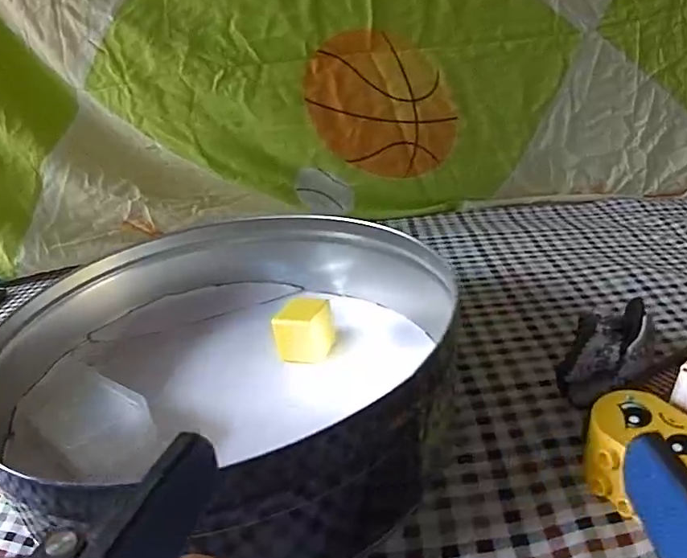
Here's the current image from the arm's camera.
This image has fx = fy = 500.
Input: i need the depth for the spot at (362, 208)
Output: 54.6 cm
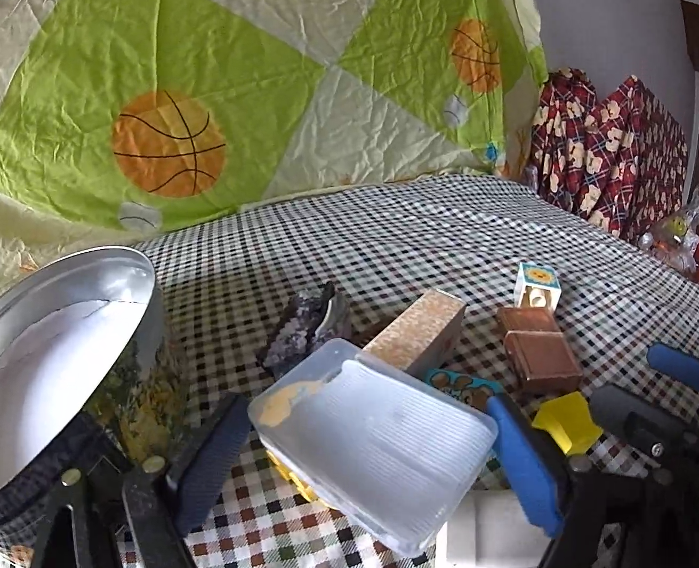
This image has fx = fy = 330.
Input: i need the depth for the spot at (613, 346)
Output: 19.4 cm
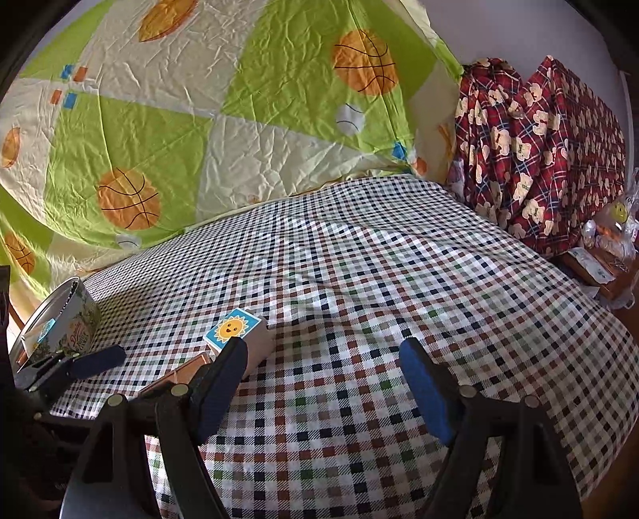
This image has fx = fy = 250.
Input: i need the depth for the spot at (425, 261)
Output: 23.5 cm
